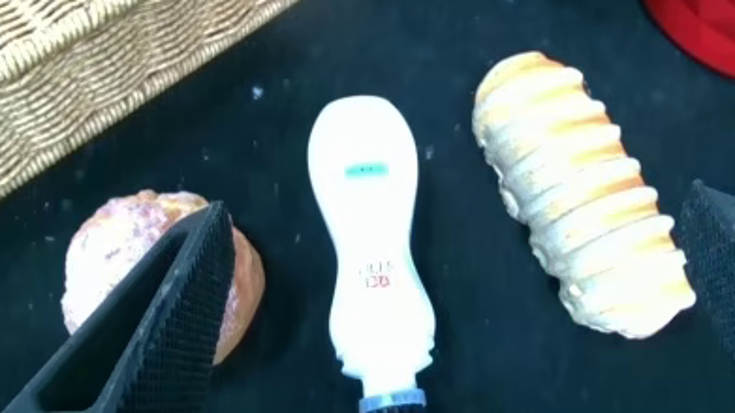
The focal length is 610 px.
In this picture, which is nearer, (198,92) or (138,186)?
(138,186)

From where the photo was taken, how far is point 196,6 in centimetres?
28.6

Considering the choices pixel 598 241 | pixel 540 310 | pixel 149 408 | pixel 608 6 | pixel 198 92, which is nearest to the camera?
pixel 149 408

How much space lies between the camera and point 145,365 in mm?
84

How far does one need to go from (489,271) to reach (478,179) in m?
0.048

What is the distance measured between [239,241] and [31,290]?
9.7cm

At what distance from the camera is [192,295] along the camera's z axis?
0.103m

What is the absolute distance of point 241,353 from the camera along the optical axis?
259 mm

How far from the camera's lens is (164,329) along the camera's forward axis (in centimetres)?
9.1

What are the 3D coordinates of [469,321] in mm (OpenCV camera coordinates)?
(46, 52, 270)

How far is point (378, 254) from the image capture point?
0.247m

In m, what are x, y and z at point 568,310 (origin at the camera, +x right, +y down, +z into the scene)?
(0.091, 0.047, 0.268)

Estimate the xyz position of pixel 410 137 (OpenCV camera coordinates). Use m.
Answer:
(0.020, -0.031, 0.279)

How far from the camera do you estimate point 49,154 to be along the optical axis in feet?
0.930

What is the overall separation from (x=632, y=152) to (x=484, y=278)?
0.367 ft

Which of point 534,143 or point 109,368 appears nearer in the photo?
point 109,368

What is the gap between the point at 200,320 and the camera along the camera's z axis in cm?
10.5

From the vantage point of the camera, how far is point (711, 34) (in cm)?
32.4

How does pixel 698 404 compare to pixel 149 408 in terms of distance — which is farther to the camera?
pixel 698 404

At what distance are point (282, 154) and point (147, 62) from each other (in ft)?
0.241

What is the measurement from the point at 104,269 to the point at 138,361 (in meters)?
0.149

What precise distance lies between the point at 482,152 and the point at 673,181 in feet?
0.340

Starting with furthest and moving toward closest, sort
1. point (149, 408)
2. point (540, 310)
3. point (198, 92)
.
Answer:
point (198, 92)
point (540, 310)
point (149, 408)
